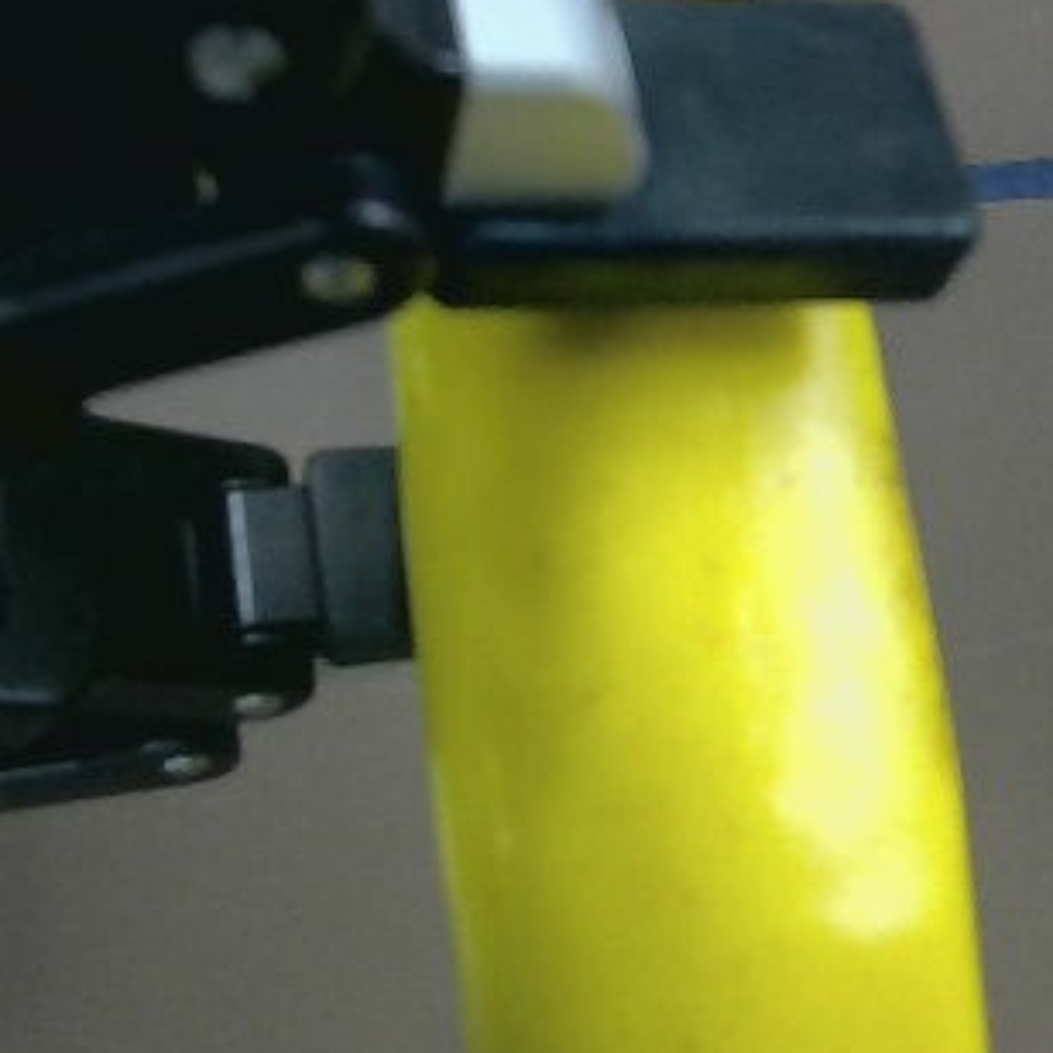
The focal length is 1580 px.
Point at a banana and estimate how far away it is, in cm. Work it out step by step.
Position in the image: (694, 756)
Opposite edges: (444, 855), (959, 798)
Span in pixels = √((959 - 444)² + (855 - 798)²) = 518 px
Actual span ≈ 3.9 cm
Distance = focal length × actual span / span in pixels = 1580 × 3.9 / 518 = 11.9 cm
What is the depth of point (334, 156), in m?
0.10
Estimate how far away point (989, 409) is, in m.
0.37
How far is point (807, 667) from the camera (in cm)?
11.3
